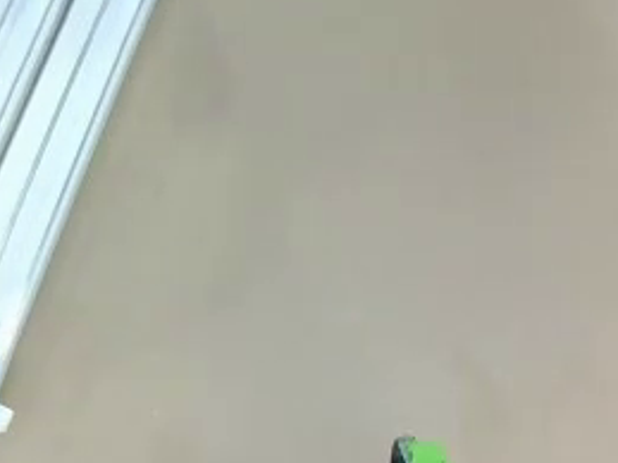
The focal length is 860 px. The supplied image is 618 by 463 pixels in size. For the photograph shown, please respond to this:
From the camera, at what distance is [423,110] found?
601 mm

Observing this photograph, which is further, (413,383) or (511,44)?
(511,44)

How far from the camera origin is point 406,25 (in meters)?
0.62

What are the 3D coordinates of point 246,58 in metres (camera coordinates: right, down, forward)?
(-0.044, -0.127, 0.630)

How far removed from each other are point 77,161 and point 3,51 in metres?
0.13

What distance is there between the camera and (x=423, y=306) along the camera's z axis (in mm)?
564

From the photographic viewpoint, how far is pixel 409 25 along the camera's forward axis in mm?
620

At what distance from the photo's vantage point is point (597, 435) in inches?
20.69

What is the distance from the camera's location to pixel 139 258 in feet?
1.96

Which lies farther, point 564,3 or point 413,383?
point 564,3

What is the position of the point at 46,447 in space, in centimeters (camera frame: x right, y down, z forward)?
(-17.8, 15.2, 56.9)

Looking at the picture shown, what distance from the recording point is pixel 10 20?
663 millimetres

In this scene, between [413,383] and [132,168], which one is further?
[132,168]

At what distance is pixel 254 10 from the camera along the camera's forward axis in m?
0.64

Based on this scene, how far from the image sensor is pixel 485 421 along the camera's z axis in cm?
53.9

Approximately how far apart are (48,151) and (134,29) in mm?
115

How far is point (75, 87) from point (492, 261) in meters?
0.33

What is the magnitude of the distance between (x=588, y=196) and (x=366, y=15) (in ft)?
0.68

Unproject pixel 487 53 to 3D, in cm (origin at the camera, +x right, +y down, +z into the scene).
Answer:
(13.0, -12.5, 60.6)

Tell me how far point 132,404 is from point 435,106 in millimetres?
292

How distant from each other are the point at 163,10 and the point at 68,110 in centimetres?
10.9
